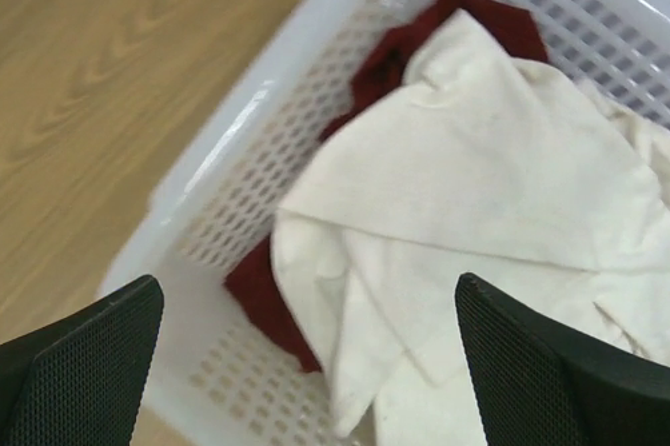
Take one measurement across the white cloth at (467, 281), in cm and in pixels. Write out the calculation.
Actual size ≈ 20.7 cm
Edge pixels: (333, 418), (633, 115)
Apparent size = √((633 − 333)² + (418 − 115)²) = 426 px
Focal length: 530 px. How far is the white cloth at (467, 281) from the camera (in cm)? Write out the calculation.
Depth = focal length × actual size / apparent size = 530 × 20.7 / 426 = 25.8 cm
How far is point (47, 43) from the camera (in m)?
0.307
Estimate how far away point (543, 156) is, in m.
0.239
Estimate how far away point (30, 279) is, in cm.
29.8
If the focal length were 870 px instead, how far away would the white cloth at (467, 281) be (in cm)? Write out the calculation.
Depth = focal length × actual size / apparent size = 870 × 20.7 / 426 = 42.3 cm
